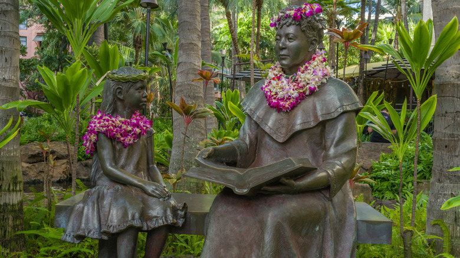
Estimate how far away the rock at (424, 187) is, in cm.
610.5
